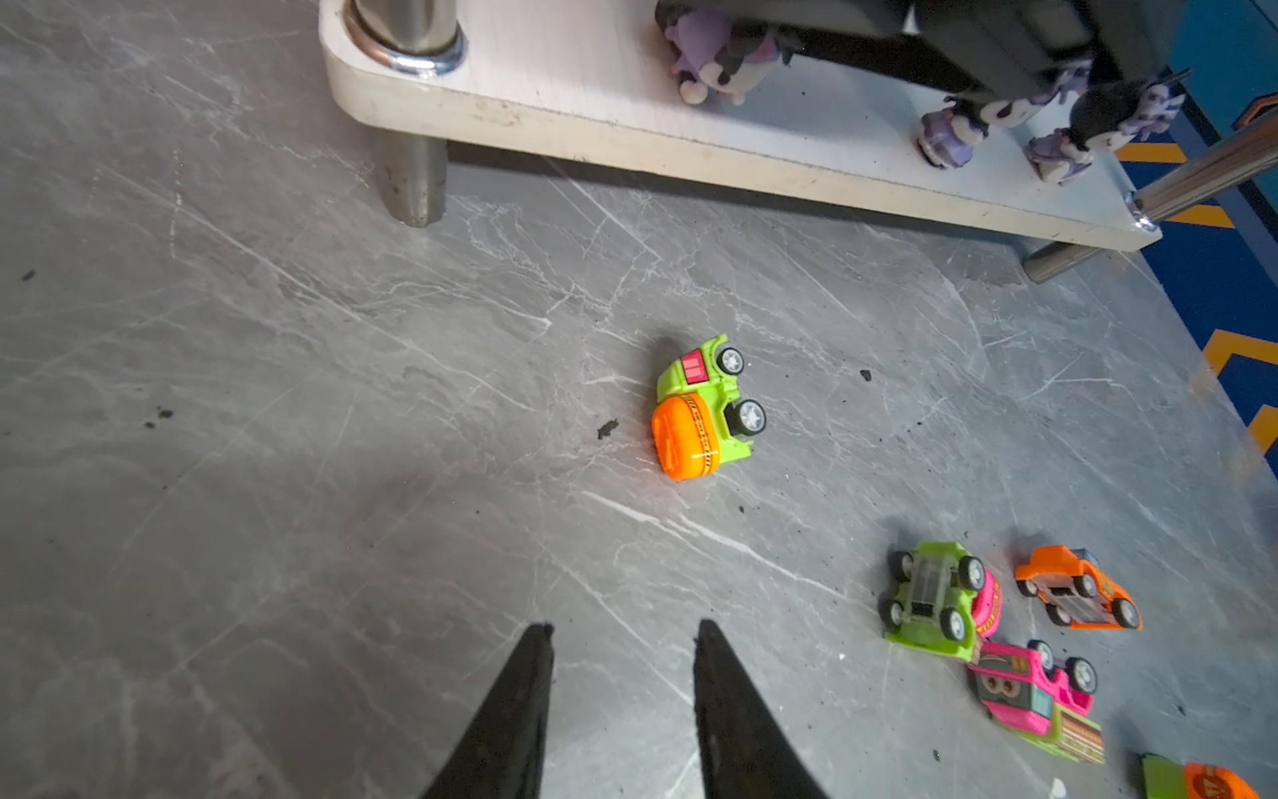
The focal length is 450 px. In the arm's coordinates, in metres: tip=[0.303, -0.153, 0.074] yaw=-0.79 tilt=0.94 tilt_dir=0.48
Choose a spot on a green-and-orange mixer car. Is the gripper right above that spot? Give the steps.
Green-and-orange mixer car: pixel (703, 414)
Going straight down, the gripper lands at: (547, 633)
Gap right in the image: about 0.048 m
Gap up in the image: about 0.069 m
Image right, in the arm's axes = (cos(yaw), sin(yaw)) = (cos(-0.79), sin(-0.79)) = (0.704, -0.710)
Image up, in the arm's axes = (-sin(yaw), cos(yaw)) = (0.710, 0.704)
Move = gap right * image right + gap up * image up = 0.048 * (0.704, -0.710) + 0.069 * (0.710, 0.704) = (0.083, 0.014) m
Target = tip + move = (0.303, -0.153) + (0.083, 0.014) = (0.386, -0.139) m
Distance to move = sqrt(0.083^2 + 0.014^2) = 0.084 m
Lined up (within 0.02 m)? 0.084 >= 0.02, so no
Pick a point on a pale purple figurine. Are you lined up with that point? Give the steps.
Pale purple figurine: pixel (729, 51)
Going straight down, the gripper lands at: (547, 633)
Gap right in the image: about 0.026 m
Gap up in the image: about 0.156 m
Image right, in the arm's axes = (cos(yaw), sin(yaw)) = (cos(-0.79), sin(-0.79)) = (0.704, -0.710)
Image up, in the arm's axes = (-sin(yaw), cos(yaw)) = (0.710, 0.704)
Move = gap right * image right + gap up * image up = 0.026 * (0.704, -0.710) + 0.156 * (0.710, 0.704) = (0.129, 0.091) m
Target = tip + move = (0.303, -0.153) + (0.129, 0.091) = (0.432, -0.062) m
Distance to move = sqrt(0.129^2 + 0.091^2) = 0.158 m
Lined up (within 0.02 m)? 0.158 >= 0.02, so no
